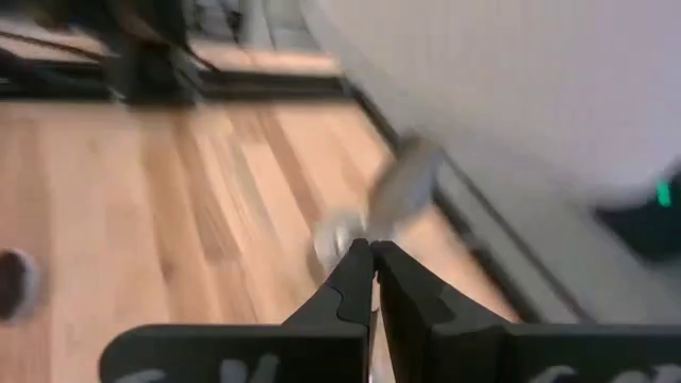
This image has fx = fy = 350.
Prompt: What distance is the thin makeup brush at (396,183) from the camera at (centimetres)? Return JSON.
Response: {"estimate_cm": 31.8}

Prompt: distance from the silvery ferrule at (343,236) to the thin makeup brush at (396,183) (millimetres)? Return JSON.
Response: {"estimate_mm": 114}

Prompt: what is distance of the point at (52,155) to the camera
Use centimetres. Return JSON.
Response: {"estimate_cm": 38.3}

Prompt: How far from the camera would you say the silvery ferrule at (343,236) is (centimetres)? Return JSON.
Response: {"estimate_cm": 40.3}

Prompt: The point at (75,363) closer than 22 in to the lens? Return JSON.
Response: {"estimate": true}

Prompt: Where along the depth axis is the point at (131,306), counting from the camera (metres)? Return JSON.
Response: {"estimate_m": 0.311}

